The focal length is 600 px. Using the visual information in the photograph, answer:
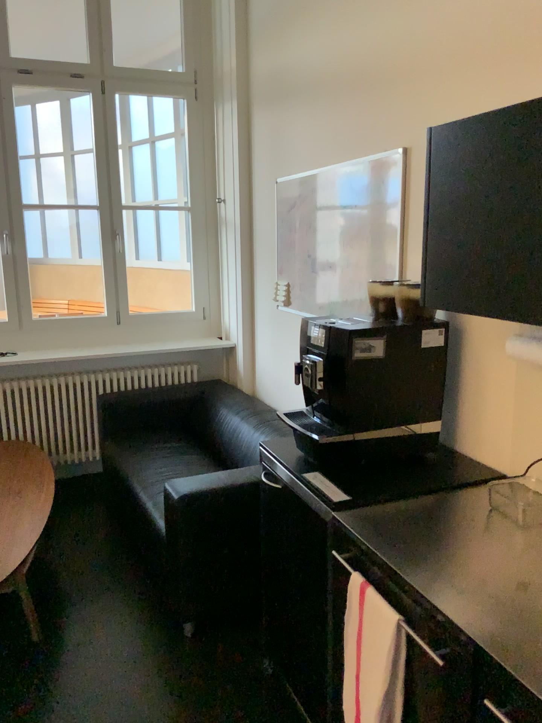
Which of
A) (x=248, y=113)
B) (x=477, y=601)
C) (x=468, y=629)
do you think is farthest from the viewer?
(x=248, y=113)

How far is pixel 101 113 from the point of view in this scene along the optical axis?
3.91 metres

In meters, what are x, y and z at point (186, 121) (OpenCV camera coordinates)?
(-0.59, -1.64, 4.23)

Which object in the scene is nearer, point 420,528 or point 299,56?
point 420,528

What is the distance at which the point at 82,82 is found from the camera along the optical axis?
12.5 ft

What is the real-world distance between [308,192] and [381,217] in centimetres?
67

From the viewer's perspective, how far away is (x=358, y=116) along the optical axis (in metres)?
2.42

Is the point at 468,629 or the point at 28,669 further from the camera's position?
the point at 28,669

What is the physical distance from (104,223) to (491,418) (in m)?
3.02

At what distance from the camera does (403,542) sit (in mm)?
1439

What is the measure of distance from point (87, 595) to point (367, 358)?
1.83 meters

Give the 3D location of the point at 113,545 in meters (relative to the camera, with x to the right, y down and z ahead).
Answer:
(-0.84, 1.02, 3.21)

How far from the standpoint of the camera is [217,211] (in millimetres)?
4102

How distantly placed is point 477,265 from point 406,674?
91 cm

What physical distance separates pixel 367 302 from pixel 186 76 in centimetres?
261

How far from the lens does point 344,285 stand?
2.62m

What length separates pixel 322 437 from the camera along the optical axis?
188 centimetres

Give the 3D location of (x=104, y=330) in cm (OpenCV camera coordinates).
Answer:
(-113, -16, 411)

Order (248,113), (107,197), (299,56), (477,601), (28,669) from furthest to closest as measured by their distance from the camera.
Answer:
1. (107,197)
2. (248,113)
3. (299,56)
4. (28,669)
5. (477,601)

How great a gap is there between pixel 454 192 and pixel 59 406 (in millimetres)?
3222

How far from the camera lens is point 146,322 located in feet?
14.0

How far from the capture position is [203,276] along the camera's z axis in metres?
4.36

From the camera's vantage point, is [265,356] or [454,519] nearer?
[454,519]
